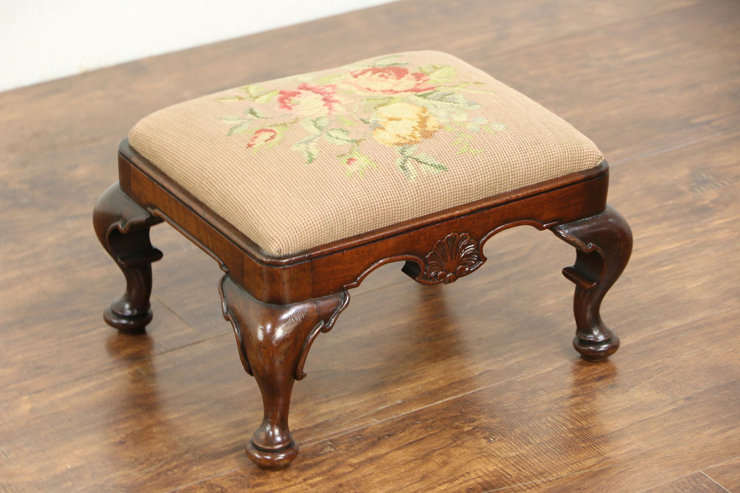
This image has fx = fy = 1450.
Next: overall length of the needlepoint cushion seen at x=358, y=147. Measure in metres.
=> 0.44 m
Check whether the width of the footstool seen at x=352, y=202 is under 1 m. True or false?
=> true
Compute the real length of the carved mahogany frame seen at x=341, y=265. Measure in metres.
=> 0.51 m
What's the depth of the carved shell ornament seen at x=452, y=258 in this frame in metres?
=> 1.46 m
